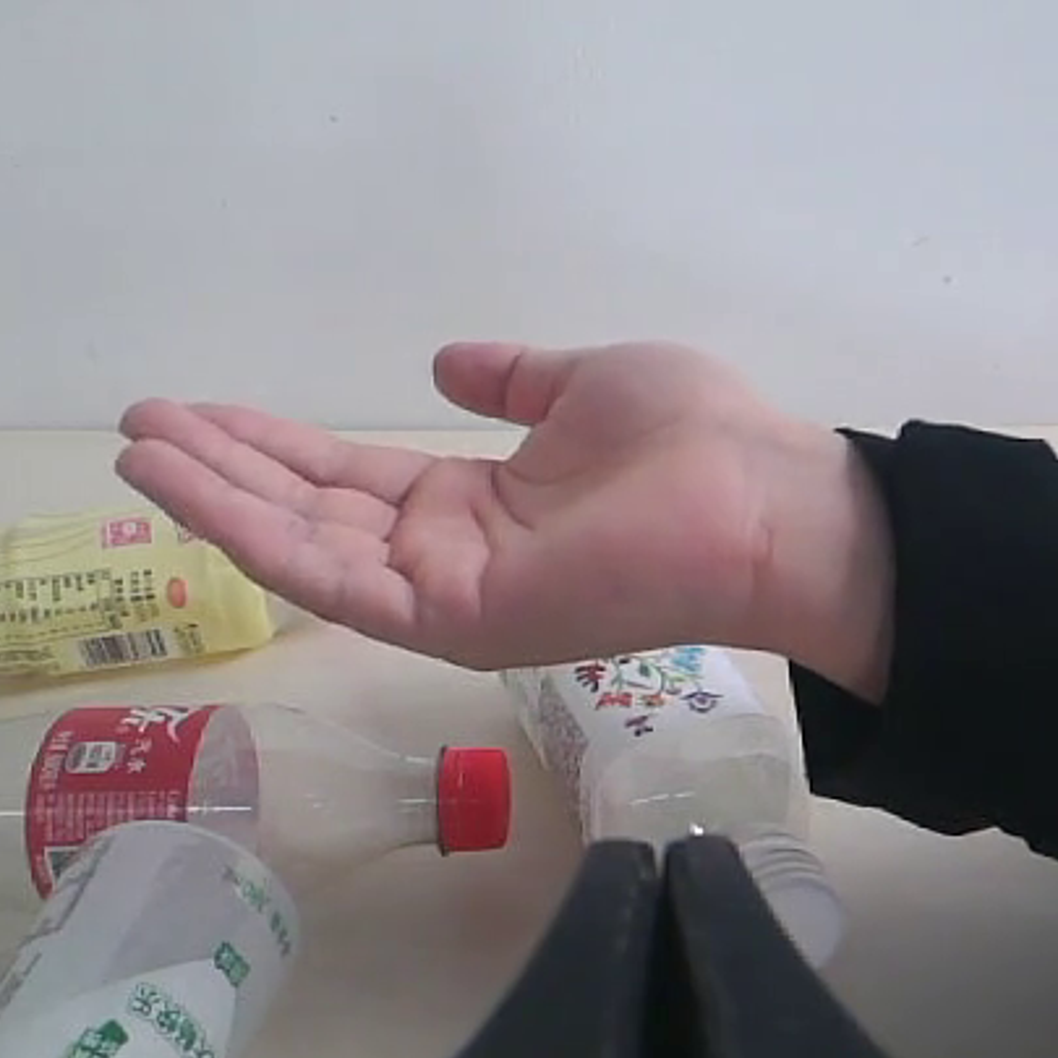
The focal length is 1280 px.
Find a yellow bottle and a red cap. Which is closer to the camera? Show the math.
Yellow bottle: at (53, 594), depth ≈ 47.2 cm
Red cap: at (471, 771), depth ≈ 36.0 cm
Compare the depths: 36.0 < 47.2
Closer to the camera: red cap
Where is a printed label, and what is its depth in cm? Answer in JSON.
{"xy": [116, 764], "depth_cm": 34.8}
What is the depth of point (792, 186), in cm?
61.5
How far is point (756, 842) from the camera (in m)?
0.347
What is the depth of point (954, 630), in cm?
24.7
